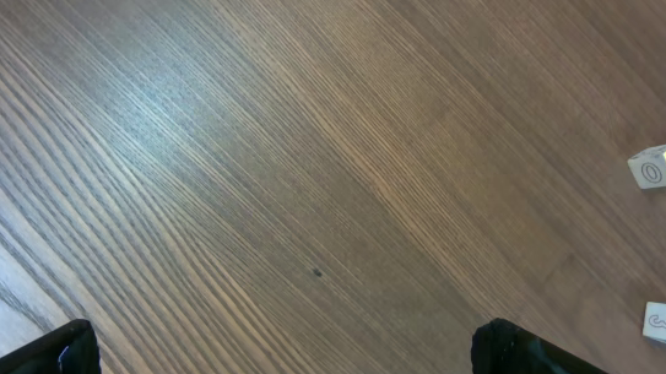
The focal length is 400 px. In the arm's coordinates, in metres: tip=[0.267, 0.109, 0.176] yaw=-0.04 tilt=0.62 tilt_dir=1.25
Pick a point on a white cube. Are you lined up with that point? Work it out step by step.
White cube: pixel (664, 319)
Going straight down, the gripper lands at: (237, 282)
Gap right in the picture ≈ 0.358 m
Gap up in the picture ≈ -0.032 m
Picture right, in the arm's axes = (cos(yaw), sin(yaw)) = (cos(-0.04), sin(-0.04)) = (0.999, -0.040)
Picture up, in the arm's axes = (-sin(yaw), cos(yaw)) = (0.040, 0.999)
Move = gap right · picture right + gap up · picture up = 0.358 · (0.999, -0.040) + (-0.032) · (0.040, 0.999) = (0.356, -0.046) m
New position = tip + move = (0.267, 0.109) + (0.356, -0.046) = (0.623, 0.063) m
Distance to move = √(0.356² + (-0.046)²) = 0.359 m
Lined up (within 0.02 m)? 0.359 ≥ 0.02, so no
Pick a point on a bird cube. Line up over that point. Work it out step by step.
Bird cube: pixel (655, 163)
Going straight down, the gripper lands at: (237, 282)
Gap right in the picture ≈ 0.357 m
Gap up in the picture ≈ 0.101 m
Picture right, in the arm's axes = (cos(yaw), sin(yaw)) = (cos(-0.04), sin(-0.04)) = (0.999, -0.040)
Picture up, in the arm's axes = (-sin(yaw), cos(yaw)) = (0.040, 0.999)
Move = gap right · picture right + gap up · picture up = 0.357 · (0.999, -0.040) + 0.101 · (0.040, 0.999) = (0.361, 0.087) m
New position = tip + move = (0.267, 0.109) + (0.361, 0.087) = (0.628, 0.196) m
Distance to move = √(0.361² + 0.087²) = 0.371 m
Lined up already (within 0.02 m)? 0.371 ≥ 0.02, so no
